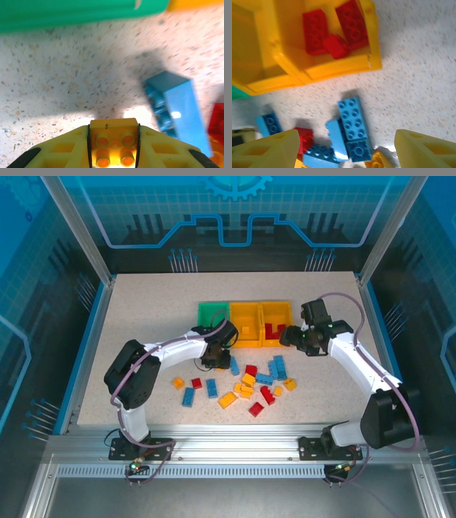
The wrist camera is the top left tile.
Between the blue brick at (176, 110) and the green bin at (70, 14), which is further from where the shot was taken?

Comparing how far the green bin at (70, 14) and the blue brick at (176, 110) are from the camera, the farther is the blue brick.

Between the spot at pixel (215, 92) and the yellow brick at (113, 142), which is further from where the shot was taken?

Comparing how far the yellow brick at (113, 142) and the spot at pixel (215, 92) are from the camera, the farther is the spot at pixel (215, 92).

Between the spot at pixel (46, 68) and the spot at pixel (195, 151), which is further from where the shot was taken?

Comparing how far the spot at pixel (195, 151) and the spot at pixel (46, 68) are from the camera, the farther is the spot at pixel (46, 68).

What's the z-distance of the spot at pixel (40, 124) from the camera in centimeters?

The spot at pixel (40, 124) appears at a camera distance of 11.3 centimetres.

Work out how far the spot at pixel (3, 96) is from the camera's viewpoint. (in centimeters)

Measured from the camera, the spot at pixel (3, 96) is 10.4 centimetres away.

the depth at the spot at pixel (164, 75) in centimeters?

The spot at pixel (164, 75) sits 10.4 centimetres from the camera.

